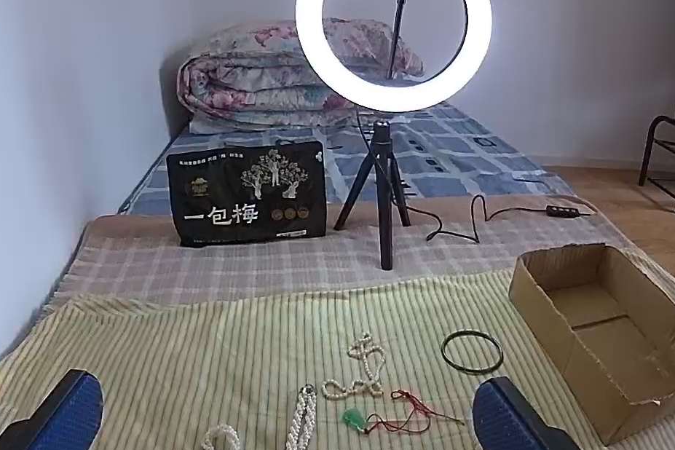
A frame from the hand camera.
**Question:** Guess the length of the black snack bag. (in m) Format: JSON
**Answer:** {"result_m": 0.233}

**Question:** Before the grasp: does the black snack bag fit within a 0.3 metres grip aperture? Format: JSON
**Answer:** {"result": true}

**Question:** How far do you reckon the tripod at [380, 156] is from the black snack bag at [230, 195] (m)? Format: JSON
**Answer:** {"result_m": 0.226}

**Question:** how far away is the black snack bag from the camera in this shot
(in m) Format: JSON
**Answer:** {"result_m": 0.661}

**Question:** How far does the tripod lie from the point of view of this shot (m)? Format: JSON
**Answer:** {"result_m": 0.610}

